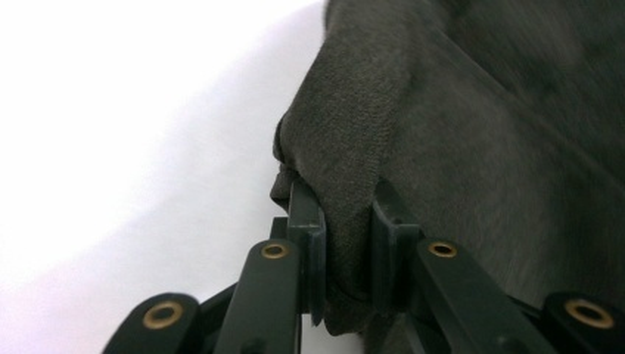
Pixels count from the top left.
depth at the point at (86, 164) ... 174mm
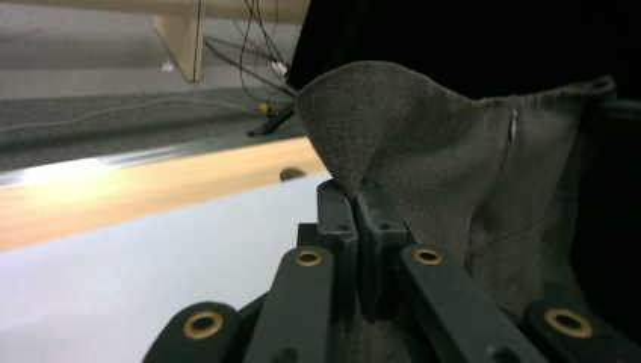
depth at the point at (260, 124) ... 1673mm
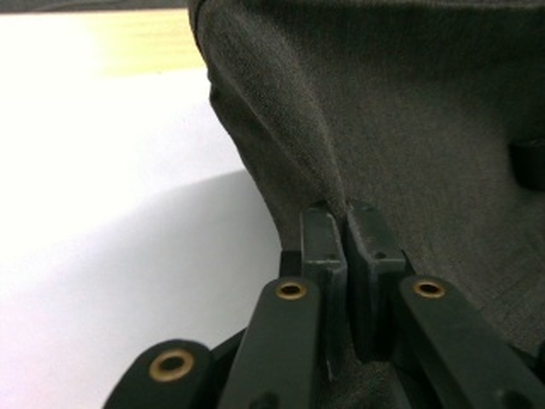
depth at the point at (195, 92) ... 277mm
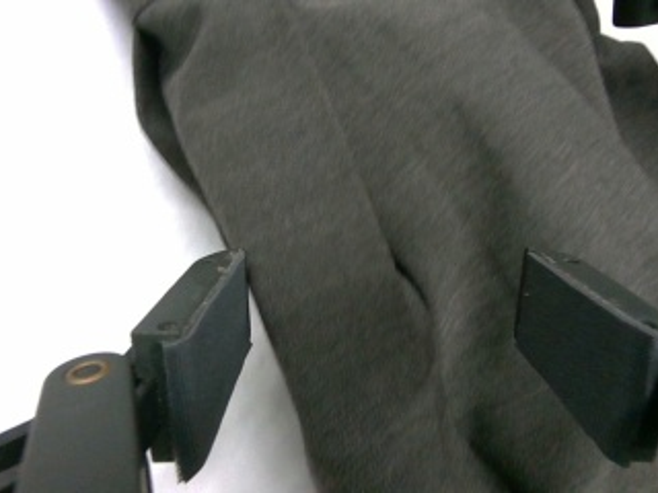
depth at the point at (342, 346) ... 132mm
